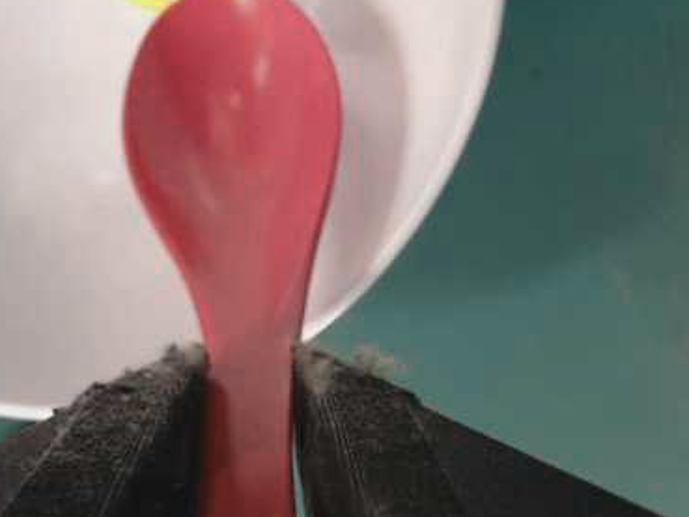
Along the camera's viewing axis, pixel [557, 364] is 9.9 inches out.
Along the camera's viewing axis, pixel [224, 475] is 6.0 inches out.
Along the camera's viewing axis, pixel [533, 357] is 9.9 inches out.
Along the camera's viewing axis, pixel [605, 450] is 10.0 inches out.
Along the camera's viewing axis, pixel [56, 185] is 9.1 inches out.
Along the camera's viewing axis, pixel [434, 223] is 9.8 inches out.
